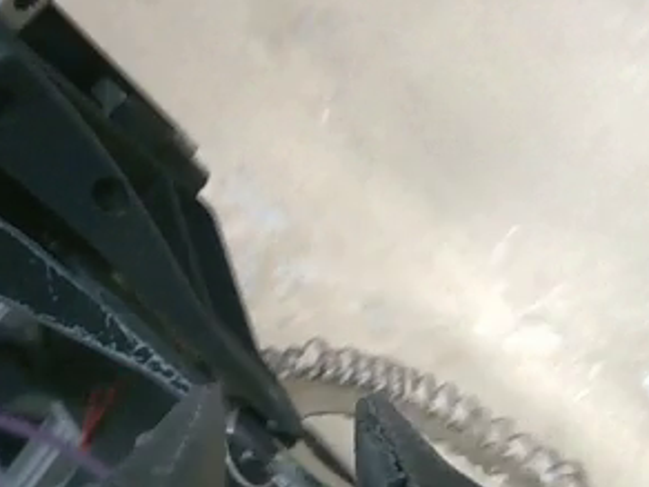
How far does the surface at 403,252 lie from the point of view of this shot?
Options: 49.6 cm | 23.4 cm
49.6 cm

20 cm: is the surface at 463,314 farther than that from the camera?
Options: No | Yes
Yes

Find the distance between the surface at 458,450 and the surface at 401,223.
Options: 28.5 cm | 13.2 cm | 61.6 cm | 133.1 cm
13.2 cm

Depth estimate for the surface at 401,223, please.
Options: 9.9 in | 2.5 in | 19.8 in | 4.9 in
19.8 in

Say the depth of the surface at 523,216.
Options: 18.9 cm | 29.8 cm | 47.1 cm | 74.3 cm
47.1 cm

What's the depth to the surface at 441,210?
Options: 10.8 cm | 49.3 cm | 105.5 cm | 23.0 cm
49.3 cm

